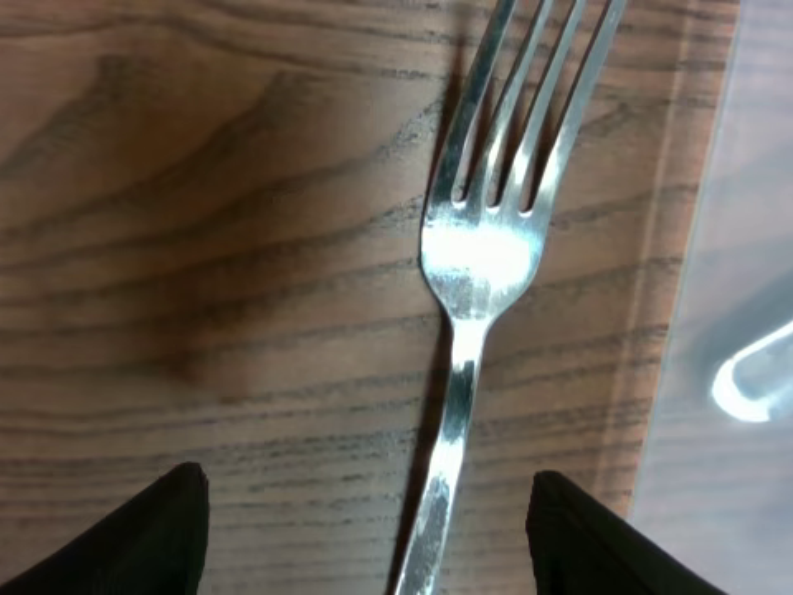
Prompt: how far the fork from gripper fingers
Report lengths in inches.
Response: ~2.1 inches.

